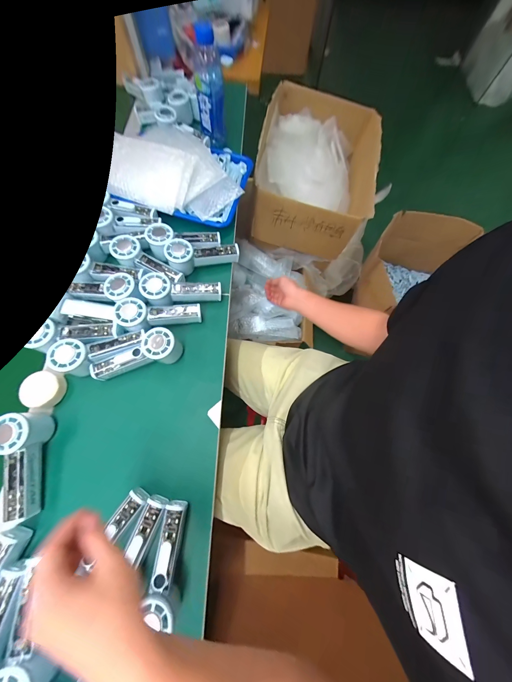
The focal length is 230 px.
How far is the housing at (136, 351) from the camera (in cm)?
43.3
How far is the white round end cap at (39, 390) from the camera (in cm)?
41.6
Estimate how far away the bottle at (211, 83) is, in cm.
57.6
